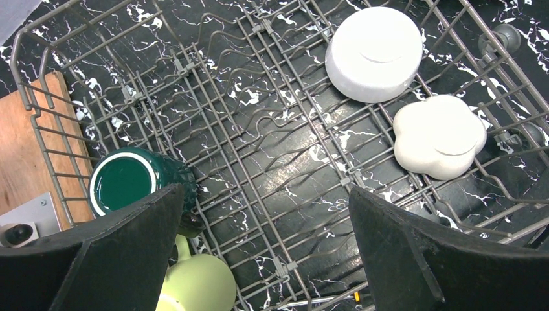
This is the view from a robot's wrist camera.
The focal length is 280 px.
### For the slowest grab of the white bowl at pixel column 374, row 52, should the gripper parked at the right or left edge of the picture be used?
Left

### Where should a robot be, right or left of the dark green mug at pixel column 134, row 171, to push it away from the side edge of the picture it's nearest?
Left

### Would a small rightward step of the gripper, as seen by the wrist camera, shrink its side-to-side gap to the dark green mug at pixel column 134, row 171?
No

